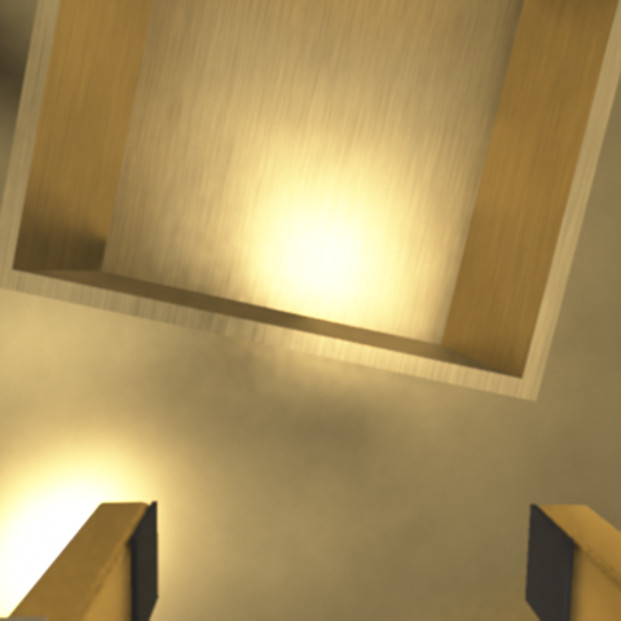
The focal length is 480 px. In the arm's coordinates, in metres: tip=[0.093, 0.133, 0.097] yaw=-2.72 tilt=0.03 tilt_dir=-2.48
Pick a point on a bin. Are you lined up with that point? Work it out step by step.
Bin: pixel (317, 172)
Spot straight below the gripper: (302, 388)
Error right in the picture ~ 0.005 m
Error up in the picture ~ 0.106 m
Picture right, in the arm's axes = (cos(yaw), sin(yaw)) = (cos(-2.72), sin(-2.72)) = (-0.912, -0.409)
Picture up, in the arm's axes = (-sin(yaw), cos(yaw)) = (0.409, -0.912)
Move = error right * picture right + error up * picture up = 0.005 * (-0.912, -0.409) + 0.106 * (0.409, -0.912) = (0.039, -0.099) m
Target = tip + move = (0.093, 0.133) + (0.039, -0.099) = (0.132, 0.034) m
Length of the move = sqrt(0.039**2 + (-0.099)**2) = 0.106 m
Lined up (within 0.02 m)? 0.106 >= 0.02, so no
